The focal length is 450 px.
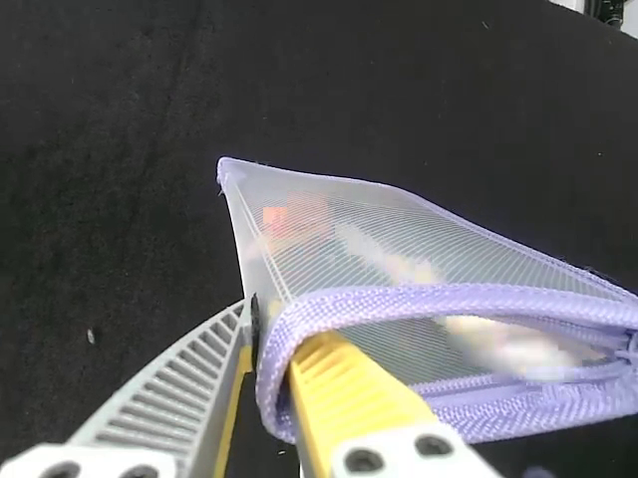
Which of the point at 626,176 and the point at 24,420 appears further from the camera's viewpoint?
the point at 626,176

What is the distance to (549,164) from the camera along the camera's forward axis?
12.38 inches

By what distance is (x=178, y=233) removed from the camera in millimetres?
263

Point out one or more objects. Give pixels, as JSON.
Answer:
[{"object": "pouch", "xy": [399, 249]}]

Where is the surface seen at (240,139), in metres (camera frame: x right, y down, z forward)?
(-0.048, -0.062, 0.279)

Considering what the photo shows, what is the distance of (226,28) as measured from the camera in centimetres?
29.0

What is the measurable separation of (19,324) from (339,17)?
0.882 ft

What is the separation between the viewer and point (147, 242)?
10.22 inches

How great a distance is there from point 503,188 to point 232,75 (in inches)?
7.63

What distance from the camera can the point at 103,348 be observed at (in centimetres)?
24.7

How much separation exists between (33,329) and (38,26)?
180 mm

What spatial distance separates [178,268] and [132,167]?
6.6cm

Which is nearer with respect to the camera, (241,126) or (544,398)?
(544,398)

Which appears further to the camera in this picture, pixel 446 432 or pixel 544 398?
pixel 544 398

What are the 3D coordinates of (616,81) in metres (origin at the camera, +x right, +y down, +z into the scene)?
(0.220, -0.117, 0.333)

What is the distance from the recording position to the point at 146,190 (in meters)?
0.264

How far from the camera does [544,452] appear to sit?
31.5cm

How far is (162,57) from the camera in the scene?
0.919ft
